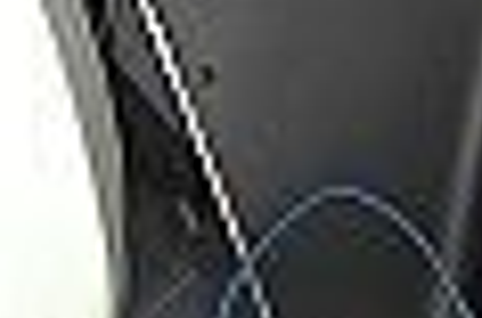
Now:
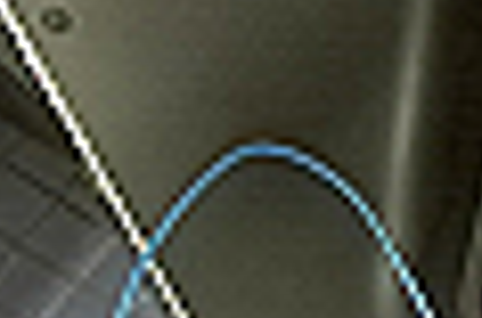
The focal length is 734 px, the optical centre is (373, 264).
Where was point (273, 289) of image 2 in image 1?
[345, 309]
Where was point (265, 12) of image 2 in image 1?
[362, 83]
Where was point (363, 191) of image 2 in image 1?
[426, 234]
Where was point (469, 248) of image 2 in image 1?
out of view
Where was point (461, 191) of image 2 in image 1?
out of view
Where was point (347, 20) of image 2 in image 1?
[425, 95]
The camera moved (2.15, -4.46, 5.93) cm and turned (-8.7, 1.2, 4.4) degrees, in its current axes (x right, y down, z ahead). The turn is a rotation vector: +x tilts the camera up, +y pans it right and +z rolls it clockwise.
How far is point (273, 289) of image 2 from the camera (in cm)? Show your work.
Match in image 1: (345, 309)
Lens distortion: small
Corrected for the turn = (345, 309) rotated by (8.7, -1.2, -4.4) degrees = (329, 200)
Disparity in y = 200 − 289 = -89 px
Pixels from centre = 200 − 264 = -64 px
Depth = (focal length × move down − pixels from centre × move ahead) / disparity = (734 × (-4.46) − (-64) × 5.93) / (-89) = (-3273.64 − (-379.52)) / (-89) = -2894.12 / (-89) = 32.5 cm
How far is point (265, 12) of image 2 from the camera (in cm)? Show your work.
Match in image 1: (362, 83)
Lens distortion: small
Corrected for the turn = (362, 83) rotated by (8.7, -1.2, -4.4) degrees = (327, -39)
Disparity in x = 327 − 265 = 62 px
Pixels from centre = 327 − 373 = -46 px
Depth = (focal length × move right − pixels from centre × move ahead) / disparity = (734 × 2.15 − (-46) × 5.93) / 62 = (1578.1 − (-272.78)) / 62 = 1850.88 / 62 = 29.9 cm
